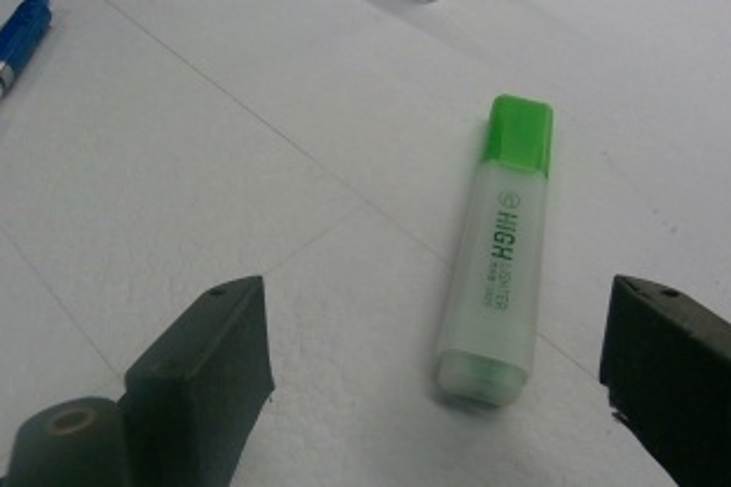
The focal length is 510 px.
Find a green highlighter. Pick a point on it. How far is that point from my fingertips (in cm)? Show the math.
Where the fingertips would meet: pixel (430, 310), depth ≈ 11.2 cm
Green highlighter: pixel (497, 256), depth ≈ 14.9 cm
Ahead = object depth − fingertip depth = 14.9 − 11.2 = 3.7 cm
Right of the fingertips ≈ 2.3 cm
Down from the fingertips ≈ -1.3 cm
Distance = √(ahead² + right² + down²) = √(3.7² + 2.3² + (-1.3)²) = 4.5 cm
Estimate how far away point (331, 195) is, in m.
0.176
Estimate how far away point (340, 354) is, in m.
0.143
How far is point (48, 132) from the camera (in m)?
0.183
